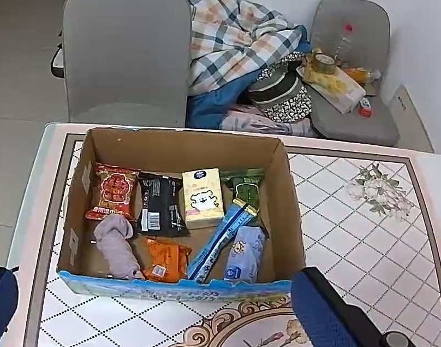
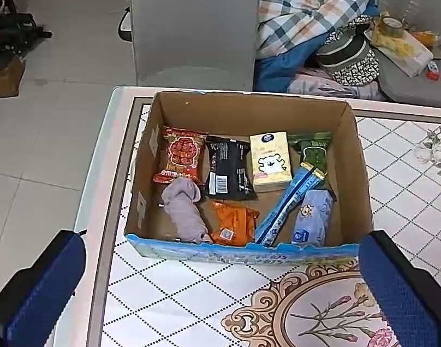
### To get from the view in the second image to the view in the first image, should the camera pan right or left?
right

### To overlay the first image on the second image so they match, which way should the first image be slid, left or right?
right

